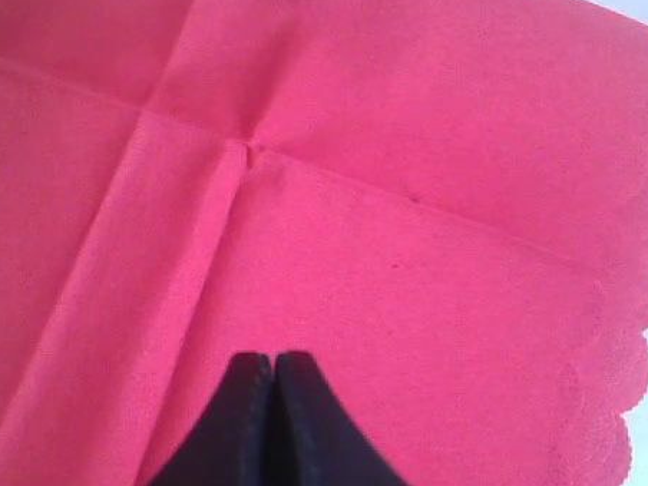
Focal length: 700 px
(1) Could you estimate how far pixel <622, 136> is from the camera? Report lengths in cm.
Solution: 34.3 centimeters
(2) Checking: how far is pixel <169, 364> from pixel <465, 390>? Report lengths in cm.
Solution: 12.5 centimeters
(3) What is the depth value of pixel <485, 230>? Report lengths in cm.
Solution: 32.4 centimeters
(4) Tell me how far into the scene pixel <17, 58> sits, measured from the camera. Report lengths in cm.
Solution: 29.8 centimeters
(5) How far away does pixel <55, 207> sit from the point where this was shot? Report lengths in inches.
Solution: 11.4 inches
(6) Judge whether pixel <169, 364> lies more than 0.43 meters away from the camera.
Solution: No
